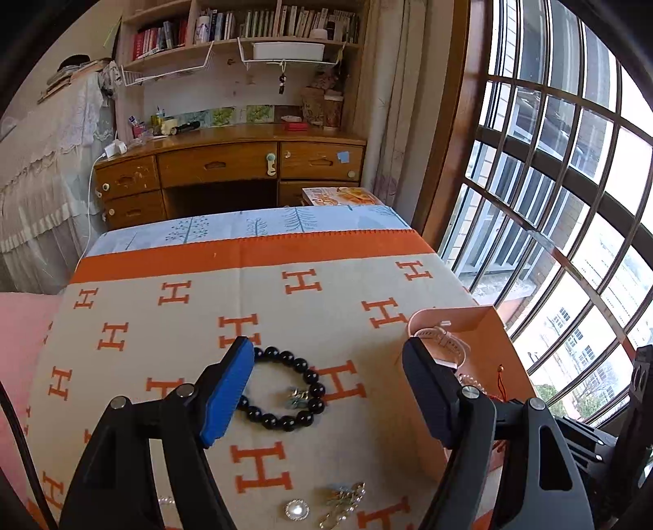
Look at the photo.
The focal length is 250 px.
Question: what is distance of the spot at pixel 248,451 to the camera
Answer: Its depth is about 167 mm.

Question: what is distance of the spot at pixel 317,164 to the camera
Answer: Its depth is about 917 mm.

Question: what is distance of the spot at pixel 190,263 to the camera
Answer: Its depth is about 338 mm.

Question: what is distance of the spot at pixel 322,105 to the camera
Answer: Its depth is about 1030 mm.

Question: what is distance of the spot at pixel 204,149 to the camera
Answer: Its depth is about 782 mm.

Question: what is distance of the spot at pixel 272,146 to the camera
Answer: Its depth is about 836 mm.

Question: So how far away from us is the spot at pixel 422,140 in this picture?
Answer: I'd say 774 mm.

